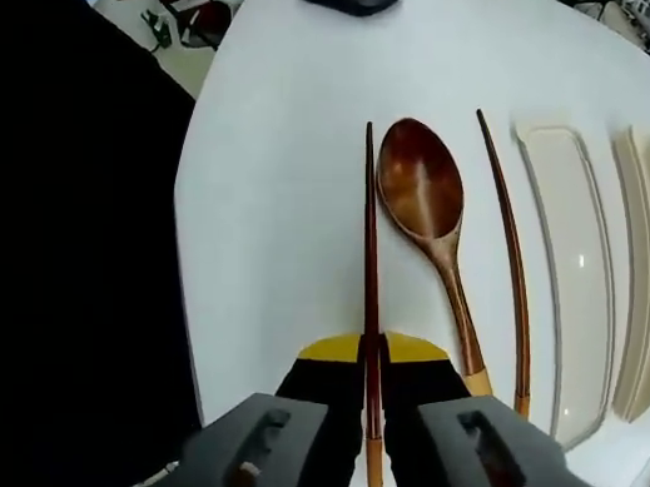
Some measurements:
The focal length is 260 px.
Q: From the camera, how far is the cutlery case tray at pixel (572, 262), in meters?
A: 0.103 m.
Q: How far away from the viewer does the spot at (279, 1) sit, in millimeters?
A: 161 mm.
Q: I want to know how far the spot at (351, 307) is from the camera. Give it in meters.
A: 0.128 m.
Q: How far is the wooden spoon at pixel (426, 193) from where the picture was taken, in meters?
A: 0.114 m.
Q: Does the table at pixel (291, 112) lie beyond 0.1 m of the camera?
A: Yep.
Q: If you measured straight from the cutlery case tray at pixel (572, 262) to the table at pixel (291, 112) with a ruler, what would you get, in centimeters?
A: 19.2 cm.
